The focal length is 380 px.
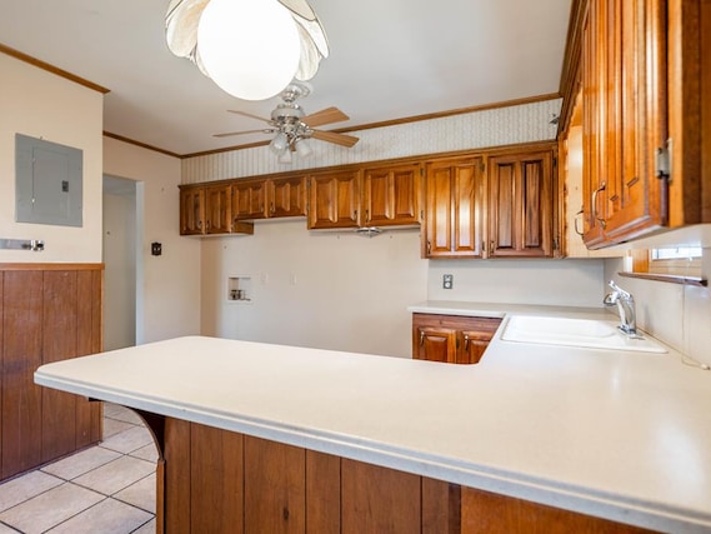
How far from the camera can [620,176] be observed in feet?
3.00

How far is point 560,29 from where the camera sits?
6.89 feet

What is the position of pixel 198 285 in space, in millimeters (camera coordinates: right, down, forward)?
(-1936, 230, 4524)

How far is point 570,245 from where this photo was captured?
255cm

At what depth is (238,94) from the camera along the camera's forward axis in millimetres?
1411

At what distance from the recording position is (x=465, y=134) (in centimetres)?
317

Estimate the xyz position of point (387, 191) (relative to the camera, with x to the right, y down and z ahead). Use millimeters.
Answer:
(283, -667, 3361)

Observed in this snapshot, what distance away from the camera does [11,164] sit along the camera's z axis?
2.18 m

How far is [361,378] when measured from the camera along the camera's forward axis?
39.5 inches

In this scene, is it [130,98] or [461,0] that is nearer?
[461,0]

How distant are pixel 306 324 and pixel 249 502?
2931mm

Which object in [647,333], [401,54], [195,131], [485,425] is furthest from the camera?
[195,131]

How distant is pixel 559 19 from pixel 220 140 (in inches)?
121

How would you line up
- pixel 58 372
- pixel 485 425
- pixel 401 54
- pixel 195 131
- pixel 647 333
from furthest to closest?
pixel 195 131 > pixel 401 54 > pixel 647 333 > pixel 58 372 > pixel 485 425

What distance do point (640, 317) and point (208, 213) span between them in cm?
388

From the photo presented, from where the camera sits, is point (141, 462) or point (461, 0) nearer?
point (461, 0)

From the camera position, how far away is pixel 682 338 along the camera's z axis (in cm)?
139

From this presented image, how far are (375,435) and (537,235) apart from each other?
2683mm

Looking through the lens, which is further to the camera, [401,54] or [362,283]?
[362,283]

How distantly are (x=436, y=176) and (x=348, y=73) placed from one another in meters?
1.14

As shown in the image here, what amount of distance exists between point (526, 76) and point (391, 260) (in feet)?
5.92

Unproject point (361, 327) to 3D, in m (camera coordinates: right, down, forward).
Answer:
(0.06, 0.60, 3.75)

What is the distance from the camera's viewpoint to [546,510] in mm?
656
